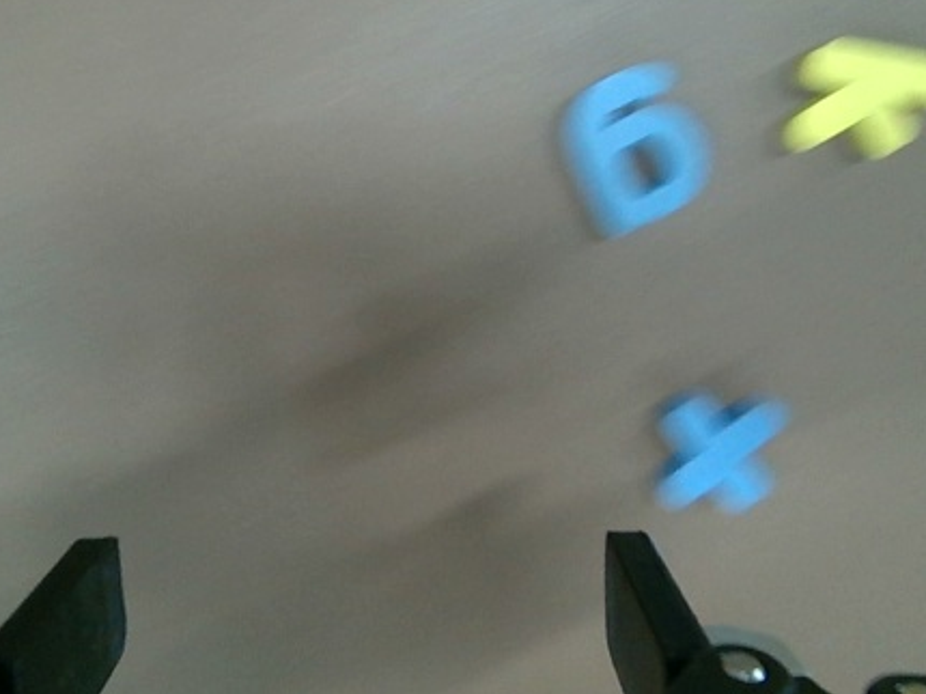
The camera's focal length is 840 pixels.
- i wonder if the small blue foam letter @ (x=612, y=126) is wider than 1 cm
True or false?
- true
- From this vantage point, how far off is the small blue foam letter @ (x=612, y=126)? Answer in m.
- Looks like 0.178 m.
